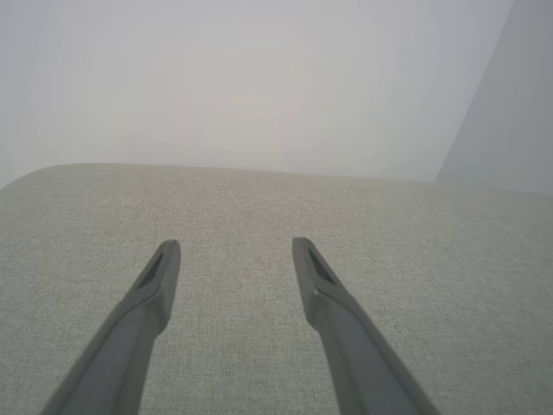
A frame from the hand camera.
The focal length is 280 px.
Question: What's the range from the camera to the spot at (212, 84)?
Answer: 608 mm

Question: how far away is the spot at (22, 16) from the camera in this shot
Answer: 468 mm

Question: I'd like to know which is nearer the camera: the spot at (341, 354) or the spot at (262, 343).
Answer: the spot at (341, 354)

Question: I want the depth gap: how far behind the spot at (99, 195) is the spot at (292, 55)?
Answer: 232 mm

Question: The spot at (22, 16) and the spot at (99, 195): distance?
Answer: 452 mm

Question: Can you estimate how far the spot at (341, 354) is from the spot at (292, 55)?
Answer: 646 mm

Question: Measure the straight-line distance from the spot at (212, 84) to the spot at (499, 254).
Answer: 577 mm

